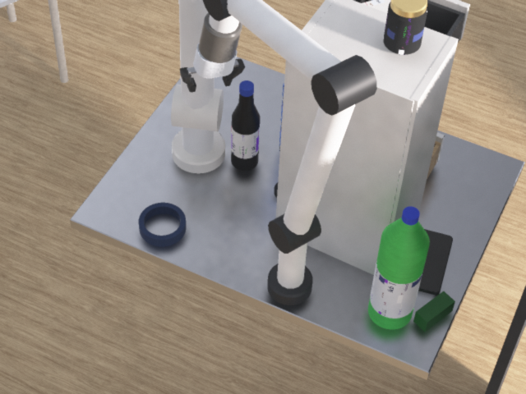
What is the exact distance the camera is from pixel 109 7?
4.121 meters

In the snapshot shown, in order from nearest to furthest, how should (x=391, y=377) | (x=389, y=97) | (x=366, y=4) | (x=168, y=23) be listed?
1. (x=389, y=97)
2. (x=366, y=4)
3. (x=391, y=377)
4. (x=168, y=23)

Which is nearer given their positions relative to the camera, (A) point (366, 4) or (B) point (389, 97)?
(B) point (389, 97)

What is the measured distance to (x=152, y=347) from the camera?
3.197 metres

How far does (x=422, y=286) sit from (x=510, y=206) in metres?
1.448

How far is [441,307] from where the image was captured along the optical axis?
7.065 feet

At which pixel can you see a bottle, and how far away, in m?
(399, 271), 2.009 m

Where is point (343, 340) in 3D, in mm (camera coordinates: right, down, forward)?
(156, 280, 2157)

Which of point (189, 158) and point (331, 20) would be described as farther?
point (189, 158)

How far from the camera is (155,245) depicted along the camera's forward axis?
2.267 m

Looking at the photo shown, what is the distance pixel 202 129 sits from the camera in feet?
7.572

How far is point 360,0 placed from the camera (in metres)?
2.088

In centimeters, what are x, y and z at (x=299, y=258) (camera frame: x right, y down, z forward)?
(6.9, 11.8, 209.9)

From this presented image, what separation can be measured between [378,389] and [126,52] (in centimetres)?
158.5

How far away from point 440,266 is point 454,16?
519 millimetres

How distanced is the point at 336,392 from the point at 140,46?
5.074ft

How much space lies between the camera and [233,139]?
2.345m

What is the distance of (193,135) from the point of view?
2.334m
